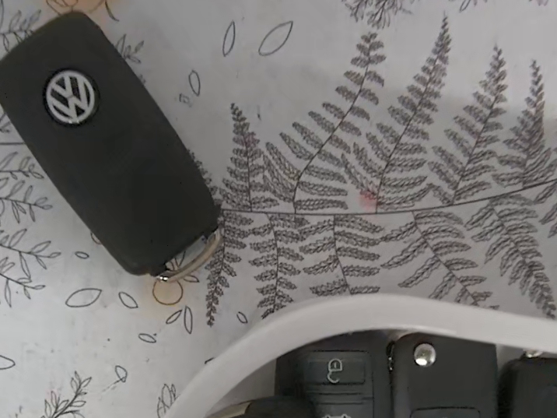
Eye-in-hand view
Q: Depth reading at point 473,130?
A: 16.4 centimetres
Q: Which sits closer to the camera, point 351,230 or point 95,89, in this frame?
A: point 95,89
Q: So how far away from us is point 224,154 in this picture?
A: 15.9 centimetres
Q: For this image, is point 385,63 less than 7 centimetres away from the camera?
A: no
